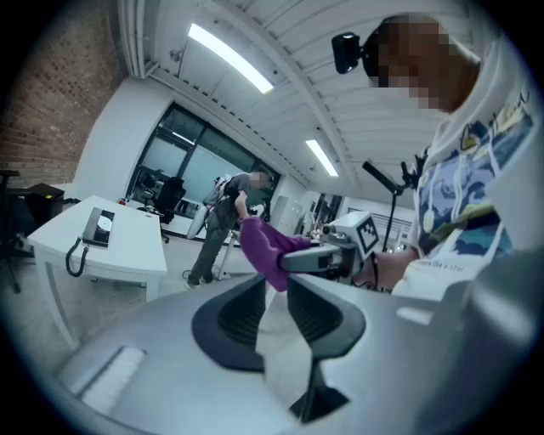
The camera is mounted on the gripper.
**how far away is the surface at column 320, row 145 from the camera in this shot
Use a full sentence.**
In camera coordinates, the surface at column 320, row 145 has a depth of 6.1ft.

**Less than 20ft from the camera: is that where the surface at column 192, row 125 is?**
yes

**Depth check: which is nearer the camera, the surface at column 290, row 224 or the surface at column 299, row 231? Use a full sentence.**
The nearer to the camera, of the surface at column 290, row 224 and the surface at column 299, row 231, is the surface at column 290, row 224.

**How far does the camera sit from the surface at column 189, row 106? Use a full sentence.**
In this image, the depth of the surface at column 189, row 106 is roughly 6.2ft.

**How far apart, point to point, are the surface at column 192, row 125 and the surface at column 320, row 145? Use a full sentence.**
The surface at column 192, row 125 and the surface at column 320, row 145 are 8.7ft apart.

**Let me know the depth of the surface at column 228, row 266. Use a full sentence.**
Looking through the camera, the surface at column 228, row 266 is about 7.0ft away.

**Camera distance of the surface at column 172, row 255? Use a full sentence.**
Measured from the camera, the surface at column 172, row 255 is 5.3ft away.

